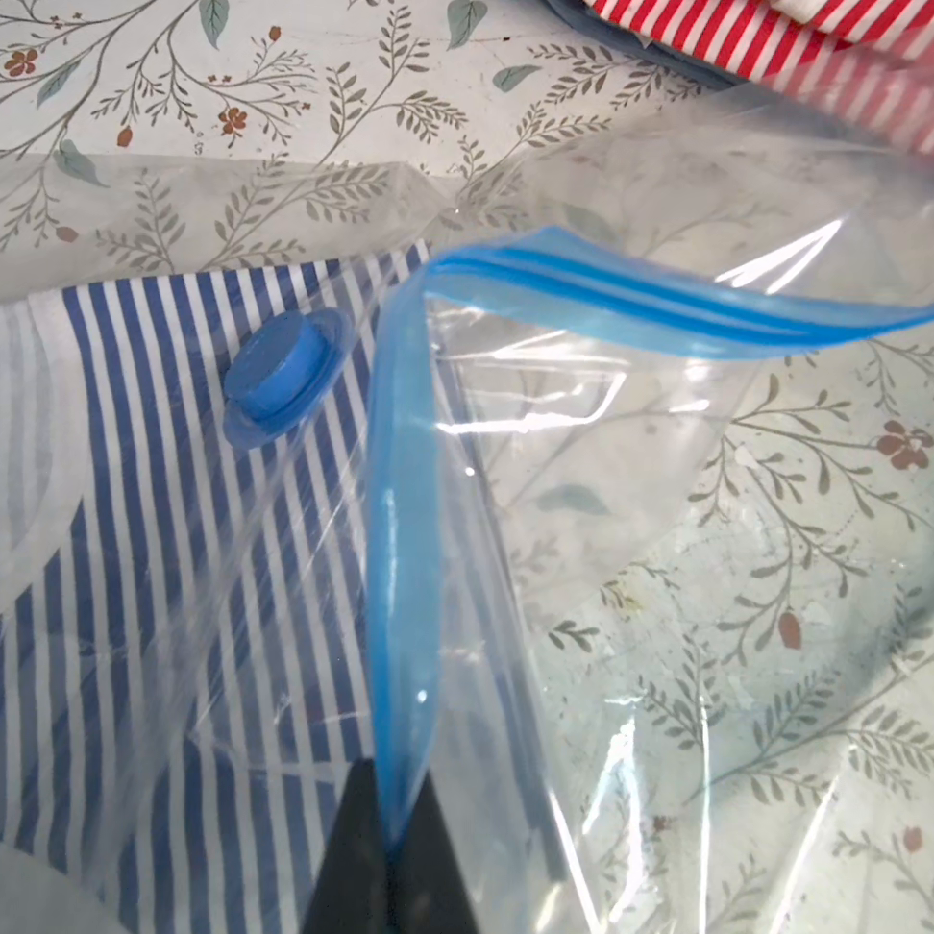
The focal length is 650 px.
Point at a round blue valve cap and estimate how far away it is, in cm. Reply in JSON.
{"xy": [284, 368], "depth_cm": 21.8}
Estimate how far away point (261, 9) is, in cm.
30.8
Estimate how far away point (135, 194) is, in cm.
27.4
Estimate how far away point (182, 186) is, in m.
0.274
